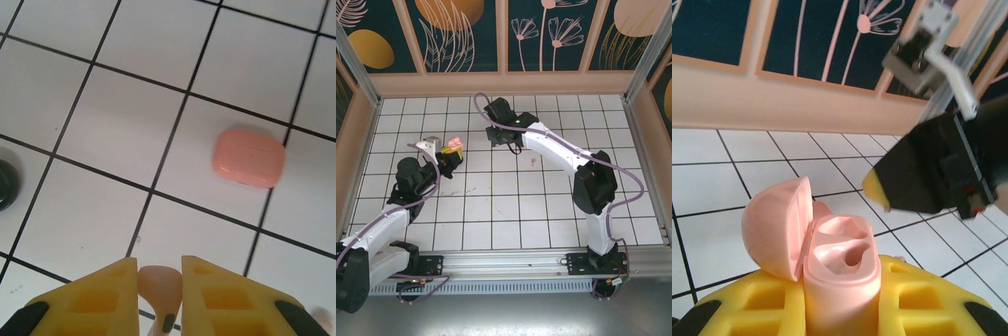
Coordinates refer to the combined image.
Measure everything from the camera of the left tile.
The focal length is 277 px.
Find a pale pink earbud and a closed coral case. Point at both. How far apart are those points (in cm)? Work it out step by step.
Pale pink earbud: pixel (160, 287), depth ≈ 9.1 cm
Closed coral case: pixel (248, 156), depth ≈ 23.2 cm
Offset across the image ≈ 9.3 cm
Depth offset = 23.2 − 9.1 = 14.1 cm
Straight-line distance = √(offset across the image² + depth offset²) = √(9.3² + 14.1²) = 16.9 cm
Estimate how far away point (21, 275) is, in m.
0.24
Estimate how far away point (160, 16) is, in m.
0.28
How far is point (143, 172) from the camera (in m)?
0.25
